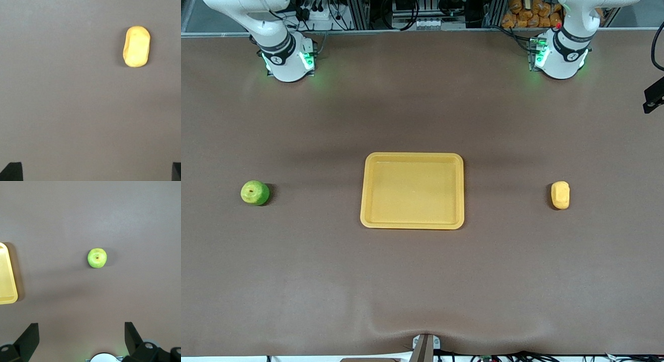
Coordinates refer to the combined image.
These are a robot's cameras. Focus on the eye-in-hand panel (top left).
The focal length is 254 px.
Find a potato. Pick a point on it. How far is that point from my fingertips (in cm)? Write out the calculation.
Where the fingertips would meet: pixel (97, 179), depth ≈ 16.4 cm
Potato: pixel (136, 47), depth ≈ 55.8 cm
Forward = object depth − fingertip depth = 55.8 − 16.4 = 39.4 cm
Right of the fingertips ≈ 6.1 cm
Down from the fingertips ≈ -14.2 cm
Straight-line distance = √(forward² + right² + down²) = √(39.4² + 6.1² + (-14.2)²) = 42.3 cm
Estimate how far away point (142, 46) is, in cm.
55.7
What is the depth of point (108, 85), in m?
0.626
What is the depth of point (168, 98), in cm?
62.6
